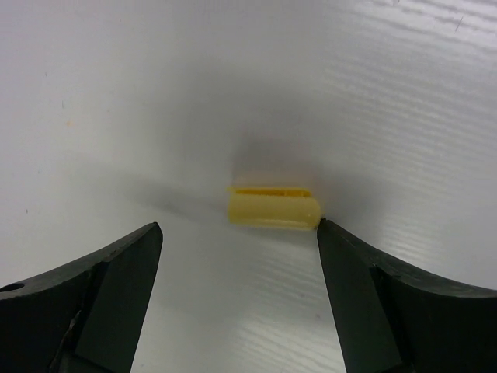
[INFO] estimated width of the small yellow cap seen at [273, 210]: 2.0 centimetres
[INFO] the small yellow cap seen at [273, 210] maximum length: 4.4 centimetres
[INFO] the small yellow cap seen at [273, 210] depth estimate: 14.1 centimetres
